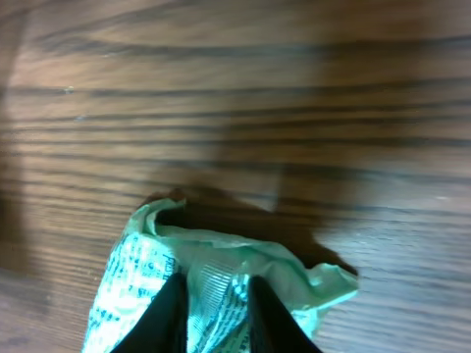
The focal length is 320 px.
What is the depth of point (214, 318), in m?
0.087
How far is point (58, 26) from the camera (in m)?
0.088
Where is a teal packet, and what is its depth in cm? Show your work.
Position in the image: (218, 259)
Endpoints: (104, 276), (354, 276)
Size in pixels = 354 - 104 = 250 px
Physical size: about 7.7 cm
Depth = focal length * physical size / size in pixels = 320 * 7.7 / 250 = 9.9 cm
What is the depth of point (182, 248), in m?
0.093
